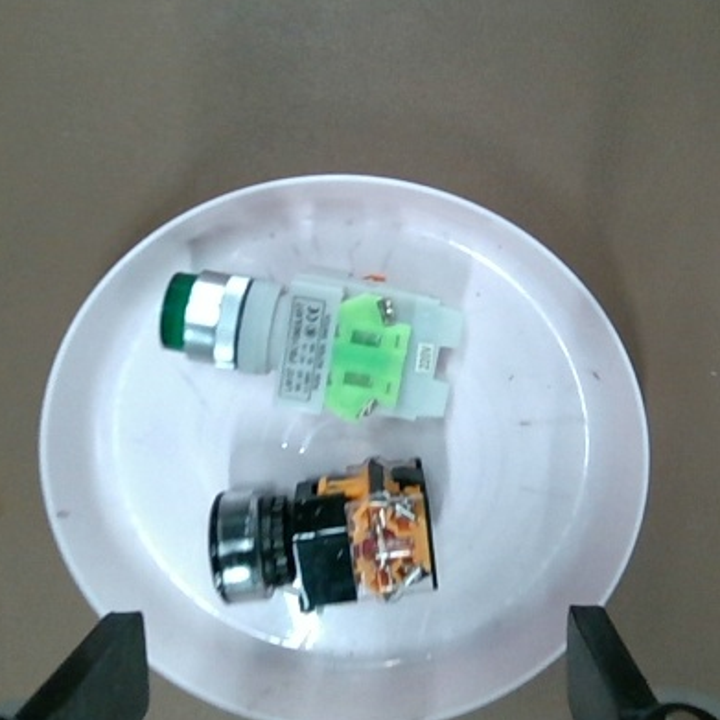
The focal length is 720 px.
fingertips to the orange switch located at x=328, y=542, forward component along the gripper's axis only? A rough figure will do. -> 0.05 m more.
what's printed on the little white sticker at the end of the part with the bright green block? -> 220V
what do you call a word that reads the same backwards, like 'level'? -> It's called a palindrome.
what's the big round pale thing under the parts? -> It's a shallow white plate.
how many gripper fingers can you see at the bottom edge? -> There are two gripper fingers in view.
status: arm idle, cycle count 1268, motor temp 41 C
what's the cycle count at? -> 1268 cycles
